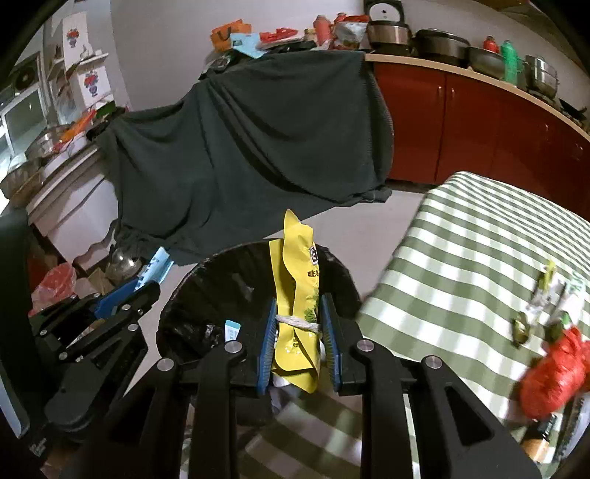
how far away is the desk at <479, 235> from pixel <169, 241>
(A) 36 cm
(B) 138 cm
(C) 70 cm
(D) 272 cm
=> B
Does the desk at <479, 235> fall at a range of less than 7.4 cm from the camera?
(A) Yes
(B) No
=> B
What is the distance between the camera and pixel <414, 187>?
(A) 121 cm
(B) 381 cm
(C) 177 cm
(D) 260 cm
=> A
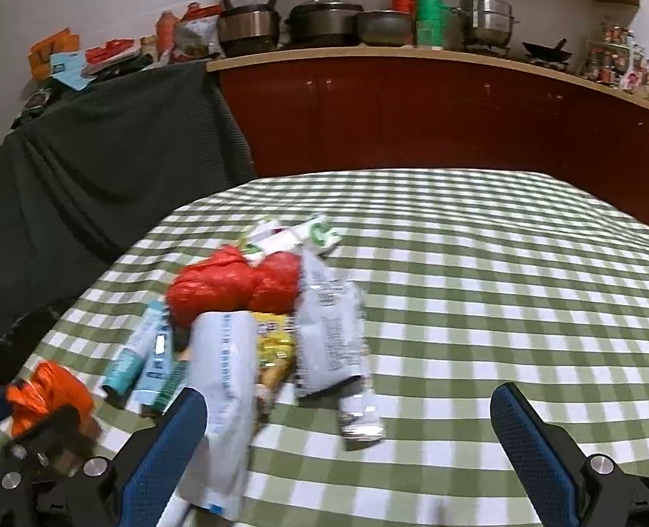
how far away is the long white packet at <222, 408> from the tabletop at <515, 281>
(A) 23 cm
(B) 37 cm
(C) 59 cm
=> A
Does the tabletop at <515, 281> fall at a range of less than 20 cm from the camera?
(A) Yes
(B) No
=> B
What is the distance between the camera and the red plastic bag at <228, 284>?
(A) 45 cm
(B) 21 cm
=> B
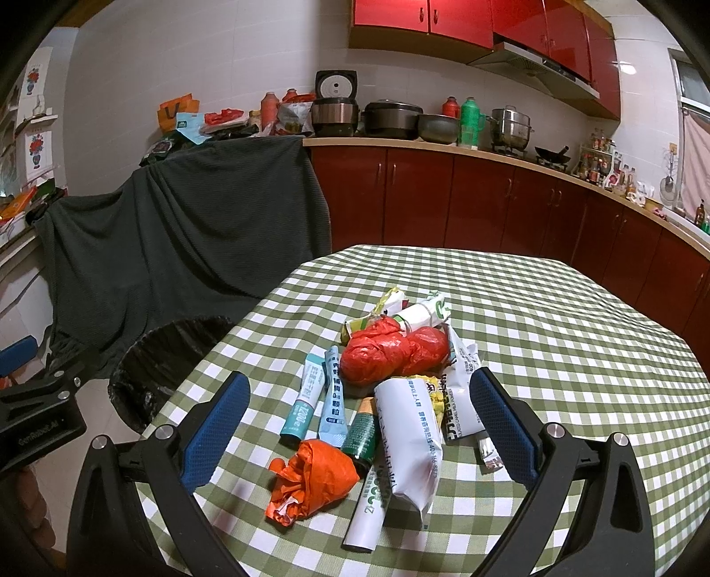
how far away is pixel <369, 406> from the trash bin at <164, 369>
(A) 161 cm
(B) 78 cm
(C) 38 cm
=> C
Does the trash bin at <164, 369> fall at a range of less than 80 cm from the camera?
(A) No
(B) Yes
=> B
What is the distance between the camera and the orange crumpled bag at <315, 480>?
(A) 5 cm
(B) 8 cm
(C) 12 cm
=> C
